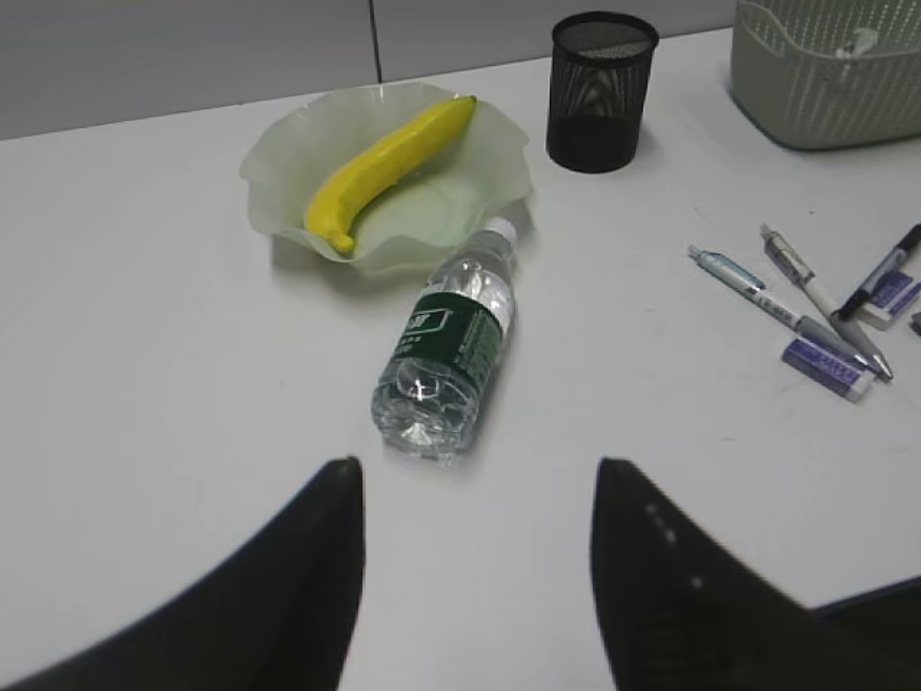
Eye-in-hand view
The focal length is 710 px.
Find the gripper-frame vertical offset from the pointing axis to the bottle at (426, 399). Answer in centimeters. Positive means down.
10.1
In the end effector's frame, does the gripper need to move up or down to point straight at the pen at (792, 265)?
down
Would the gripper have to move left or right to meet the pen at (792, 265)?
right
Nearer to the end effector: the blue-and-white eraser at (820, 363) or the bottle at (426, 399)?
bottle
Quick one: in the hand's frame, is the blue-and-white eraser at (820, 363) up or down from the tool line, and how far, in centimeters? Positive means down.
10.5
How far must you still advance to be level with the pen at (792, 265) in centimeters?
38.1
